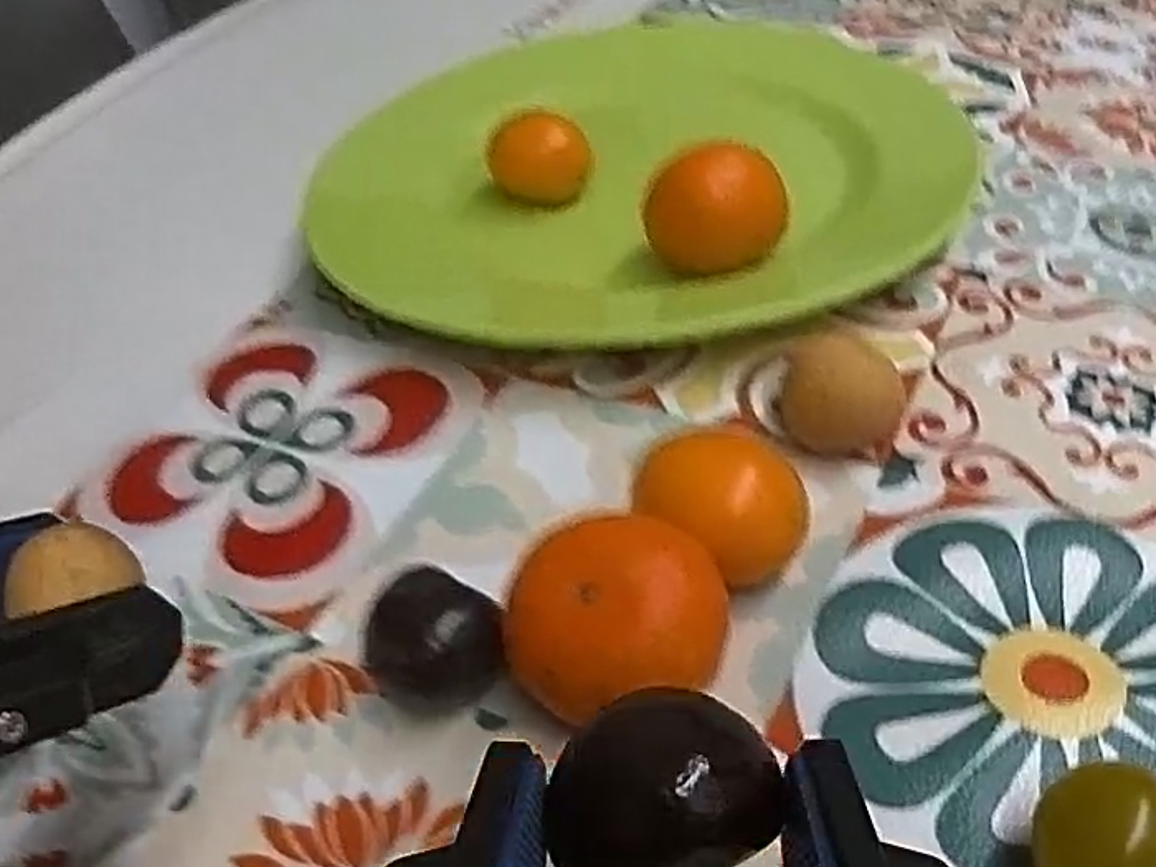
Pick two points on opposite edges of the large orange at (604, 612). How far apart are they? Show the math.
Actual span ~ 4.0 cm
Edges: (505, 645), (720, 576)
Span in the image = sqrt((720 - 505)**2 + (645 - 576)**2) = 226 px
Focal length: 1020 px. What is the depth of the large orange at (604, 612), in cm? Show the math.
Distance from the camera = focal length * actual span / span in the image = 1020 * 4.0 / 226 = 18.1 cm
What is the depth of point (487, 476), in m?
0.241
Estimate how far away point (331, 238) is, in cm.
29.1
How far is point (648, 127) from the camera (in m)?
0.353
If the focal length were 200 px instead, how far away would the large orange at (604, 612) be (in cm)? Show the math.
Distance from the camera = focal length * actual span / span in the image = 200 * 4.0 / 226 = 3.5 cm
